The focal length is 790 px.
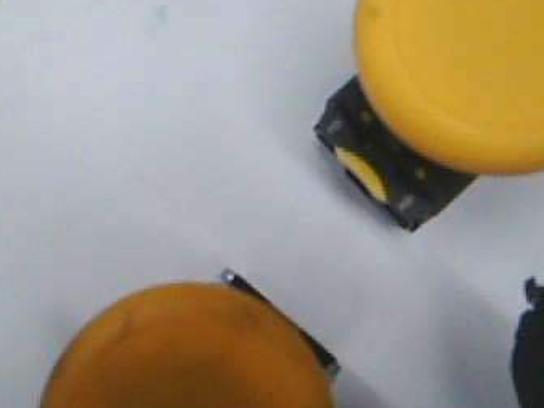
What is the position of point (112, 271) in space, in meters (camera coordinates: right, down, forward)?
(-0.035, 0.015, 0.175)

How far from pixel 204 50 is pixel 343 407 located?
0.09m

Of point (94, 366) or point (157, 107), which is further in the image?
point (157, 107)

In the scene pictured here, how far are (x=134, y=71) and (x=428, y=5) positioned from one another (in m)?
0.09

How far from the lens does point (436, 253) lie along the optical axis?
0.17 m

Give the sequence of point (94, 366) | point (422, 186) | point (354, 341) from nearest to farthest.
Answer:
1. point (94, 366)
2. point (422, 186)
3. point (354, 341)

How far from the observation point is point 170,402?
0.324 feet

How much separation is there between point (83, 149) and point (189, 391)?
3.68 inches

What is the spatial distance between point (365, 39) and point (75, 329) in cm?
10.2

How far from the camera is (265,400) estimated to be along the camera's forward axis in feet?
0.32

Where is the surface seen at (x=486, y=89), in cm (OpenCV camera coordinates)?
(2.7, -1.5, 10.1)

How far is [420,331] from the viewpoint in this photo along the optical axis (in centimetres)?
17.3

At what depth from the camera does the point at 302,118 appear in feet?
0.59

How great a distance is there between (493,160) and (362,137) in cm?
3.9

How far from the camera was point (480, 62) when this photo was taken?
4.01 inches

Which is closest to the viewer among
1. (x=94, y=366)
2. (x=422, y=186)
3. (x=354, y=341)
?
(x=94, y=366)

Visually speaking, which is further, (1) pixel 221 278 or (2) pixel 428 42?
(1) pixel 221 278

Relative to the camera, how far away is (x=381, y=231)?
175mm

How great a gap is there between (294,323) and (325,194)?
0.095ft

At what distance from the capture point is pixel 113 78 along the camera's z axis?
18.1cm

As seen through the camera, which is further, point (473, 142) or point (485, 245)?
point (485, 245)

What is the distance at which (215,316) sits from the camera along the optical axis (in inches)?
3.94

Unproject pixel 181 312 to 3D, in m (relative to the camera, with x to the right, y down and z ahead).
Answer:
(-0.011, 0.014, 0.101)
